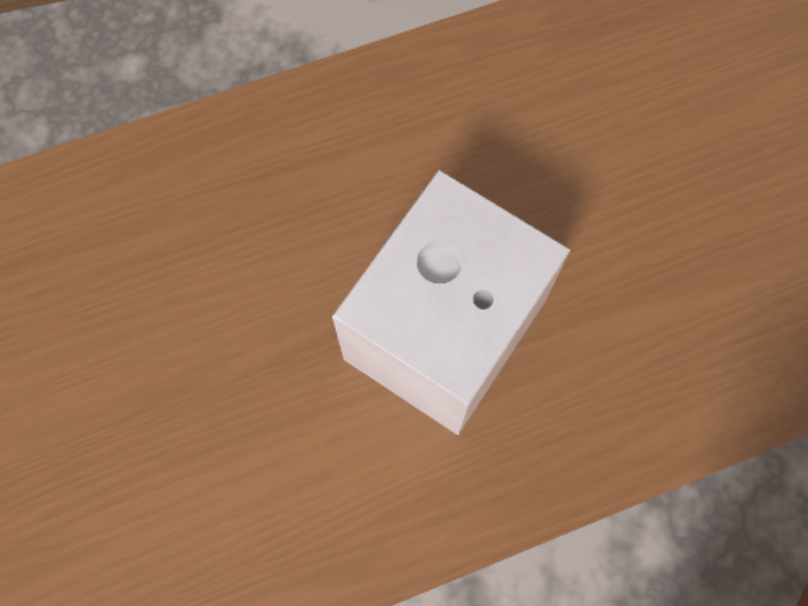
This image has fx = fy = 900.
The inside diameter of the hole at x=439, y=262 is 0.6 in.
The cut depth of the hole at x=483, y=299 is 0.5 in.
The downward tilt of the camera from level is 73 degrees.
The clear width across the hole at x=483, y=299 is 0.3 in.
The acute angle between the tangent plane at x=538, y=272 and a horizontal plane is 0 degrees.
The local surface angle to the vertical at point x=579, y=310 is 90 degrees.
